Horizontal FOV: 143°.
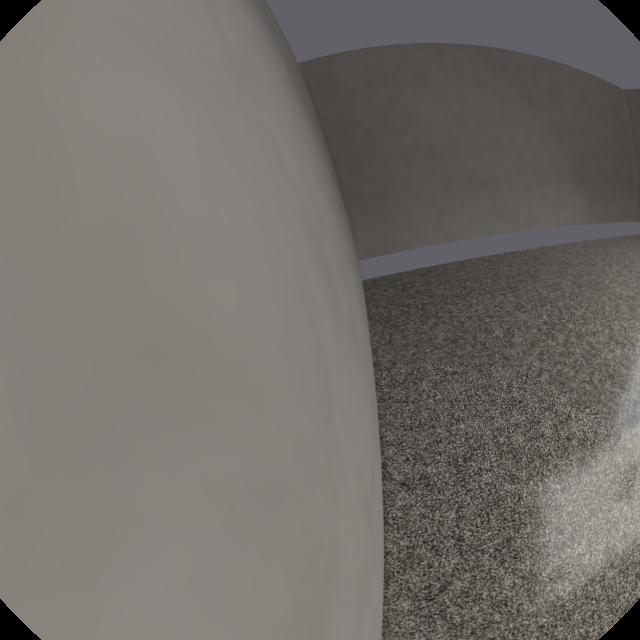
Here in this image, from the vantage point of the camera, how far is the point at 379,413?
1737 mm

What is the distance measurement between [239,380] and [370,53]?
209.17 inches

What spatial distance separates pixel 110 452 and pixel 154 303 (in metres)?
0.087

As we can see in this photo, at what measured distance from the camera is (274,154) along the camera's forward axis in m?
0.441

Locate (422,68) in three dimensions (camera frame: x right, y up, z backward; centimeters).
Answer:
(178.6, 438.3, -264.1)

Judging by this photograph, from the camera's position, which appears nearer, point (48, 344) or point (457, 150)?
point (48, 344)

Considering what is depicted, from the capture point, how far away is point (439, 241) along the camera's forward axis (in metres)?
4.339

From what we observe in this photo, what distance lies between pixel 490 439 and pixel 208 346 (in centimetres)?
172.5

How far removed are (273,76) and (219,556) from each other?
1.125 meters

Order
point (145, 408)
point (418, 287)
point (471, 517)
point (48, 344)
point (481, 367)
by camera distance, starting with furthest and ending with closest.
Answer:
point (418, 287)
point (481, 367)
point (471, 517)
point (145, 408)
point (48, 344)

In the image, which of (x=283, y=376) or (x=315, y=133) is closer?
(x=283, y=376)

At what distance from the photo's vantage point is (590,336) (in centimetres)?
141.7

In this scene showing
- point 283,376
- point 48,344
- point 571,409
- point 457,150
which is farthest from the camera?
point 457,150

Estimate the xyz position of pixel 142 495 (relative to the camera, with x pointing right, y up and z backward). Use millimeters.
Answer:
(-89, -88, -84)

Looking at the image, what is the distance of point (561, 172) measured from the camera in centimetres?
302.3

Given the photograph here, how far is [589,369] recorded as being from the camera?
120.0 centimetres

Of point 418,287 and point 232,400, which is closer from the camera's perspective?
point 232,400

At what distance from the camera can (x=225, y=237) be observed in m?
0.224

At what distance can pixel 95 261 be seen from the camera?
90mm

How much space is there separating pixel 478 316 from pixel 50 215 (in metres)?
2.826

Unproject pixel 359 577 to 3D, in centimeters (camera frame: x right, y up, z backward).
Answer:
(9.8, -64.1, -39.9)

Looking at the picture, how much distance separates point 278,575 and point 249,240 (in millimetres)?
360

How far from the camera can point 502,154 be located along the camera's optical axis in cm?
322.7
